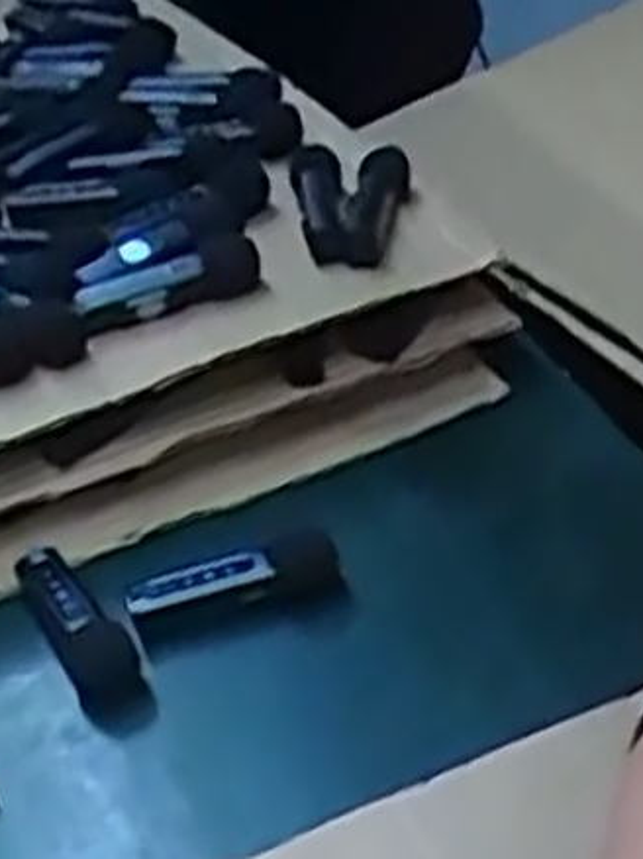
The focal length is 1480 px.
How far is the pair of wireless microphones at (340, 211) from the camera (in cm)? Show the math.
Endpoints: (322, 145), (322, 266)
True span ≈ 4.4 cm
Apparent span = 266 − 145 = 121 px
Distance = focal length × true span ÷ apparent span = 1480 × 4.4 ÷ 121 = 53.8 cm
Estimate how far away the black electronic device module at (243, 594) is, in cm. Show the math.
Endpoints: (129, 620), (339, 554)
True span ≈ 6.7 cm
Apparent span = √((339 − 129)² + (620 − 554)²) = 220 px
Distance = focal length × true span ÷ apparent span = 1480 × 6.7 ÷ 220 = 45.1 cm
